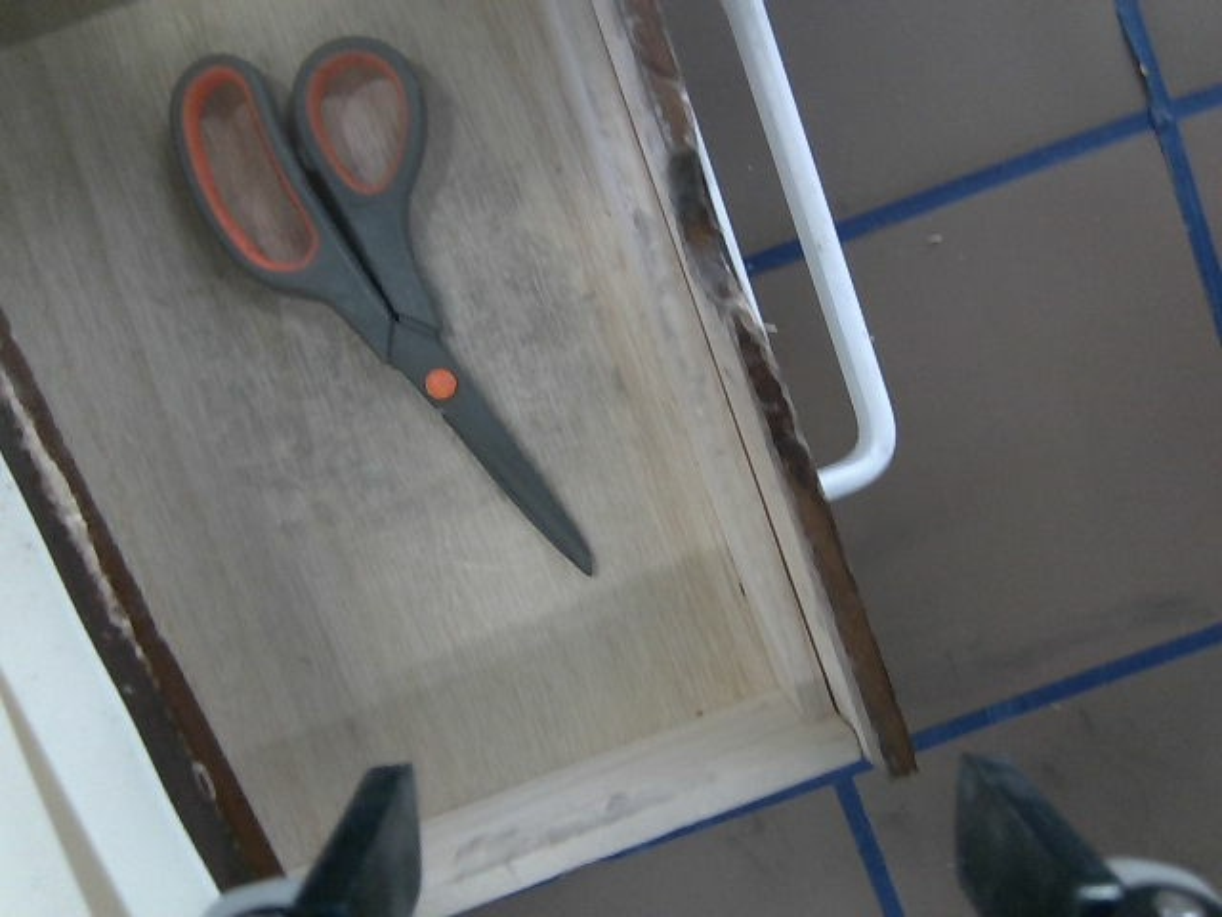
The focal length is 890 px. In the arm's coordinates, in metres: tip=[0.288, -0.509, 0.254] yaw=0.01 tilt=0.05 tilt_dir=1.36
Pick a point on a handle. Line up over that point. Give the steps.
Handle: at (249, 182)
Spot straight below the gripper: (650, 606)
Gap right in the image ≈ -0.125 m
Gap up in the image ≈ 0.142 m
Image right, in the arm's axes = (cos(yaw), sin(yaw)) = (cos(0.01), sin(0.01)) = (1.000, 0.010)
Image up, in the arm's axes = (-sin(yaw), cos(yaw)) = (-0.010, 1.000)
Move = gap right × image right + gap up × image up = -0.125 × (1.000, 0.010) + 0.142 × (-0.010, 1.000) = (-0.126, 0.141) m
Goal = tip + move = (0.288, -0.509) + (-0.126, 0.141) = (0.162, -0.368) m
Distance to move = √((-0.126)² + 0.141²) = 0.189 m
Lined up to begin with (within 0.02 m)? 0.189 ≥ 0.02, so no
